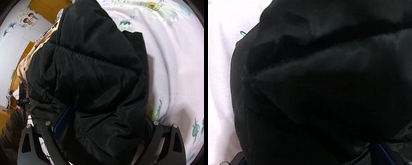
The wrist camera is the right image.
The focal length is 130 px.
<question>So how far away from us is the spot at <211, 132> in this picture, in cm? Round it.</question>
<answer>about 9 centimetres</answer>
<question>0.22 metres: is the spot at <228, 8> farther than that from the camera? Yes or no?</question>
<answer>no</answer>
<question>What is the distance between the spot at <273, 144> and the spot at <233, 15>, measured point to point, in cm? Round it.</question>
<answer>about 16 centimetres</answer>
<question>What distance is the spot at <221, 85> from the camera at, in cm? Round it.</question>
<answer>about 11 centimetres</answer>
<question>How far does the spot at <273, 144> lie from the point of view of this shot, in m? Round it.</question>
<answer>about 0.07 metres</answer>
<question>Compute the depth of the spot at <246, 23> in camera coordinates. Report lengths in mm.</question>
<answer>about 123 millimetres</answer>
